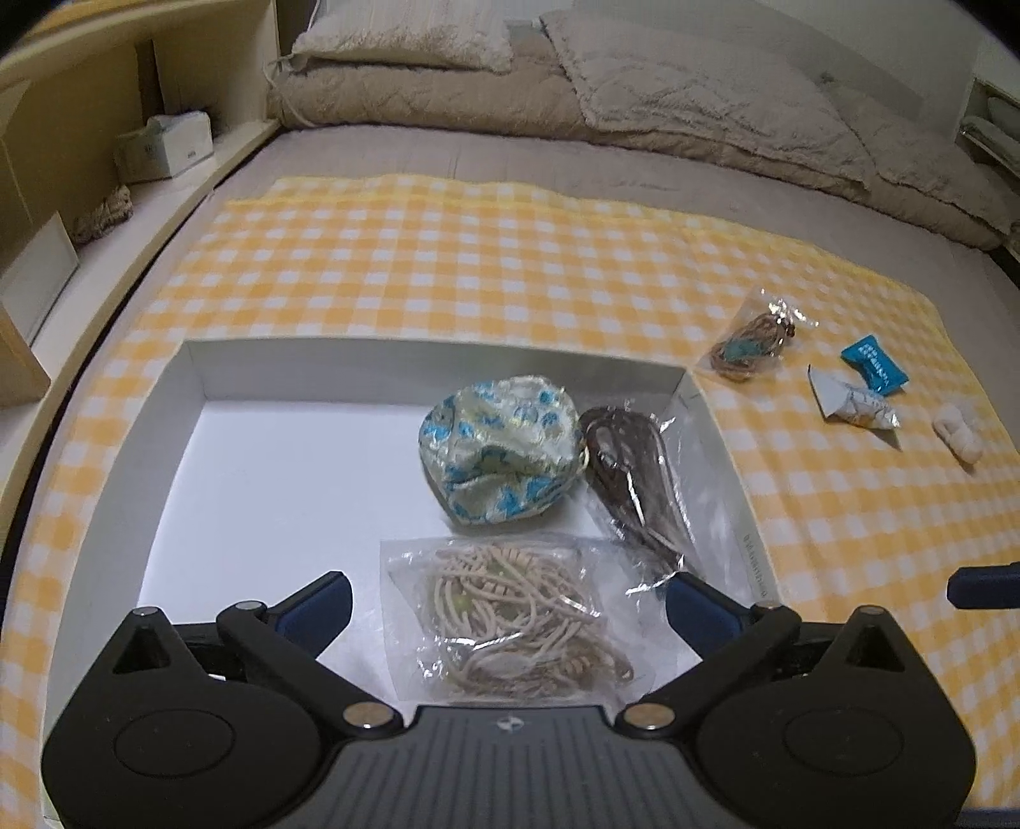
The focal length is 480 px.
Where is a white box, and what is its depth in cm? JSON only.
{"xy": [167, 145], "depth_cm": 40.0}
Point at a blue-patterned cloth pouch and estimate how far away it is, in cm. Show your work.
Position in the image: (501, 450)
Edges: (425, 467), (581, 432)
Span in the image = √((581 − 425)² + (467 − 432)²) = 160 px
True span ≈ 7.7 cm
Depth = focal length × true span / span in the image = 480 × 7.7 / 160 = 23.1 cm
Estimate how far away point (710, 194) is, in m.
0.59
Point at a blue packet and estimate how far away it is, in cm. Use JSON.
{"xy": [866, 355], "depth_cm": 37.4}
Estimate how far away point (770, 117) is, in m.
0.65
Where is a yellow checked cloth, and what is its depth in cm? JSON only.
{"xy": [859, 519], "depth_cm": 27.9}
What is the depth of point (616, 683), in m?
0.19
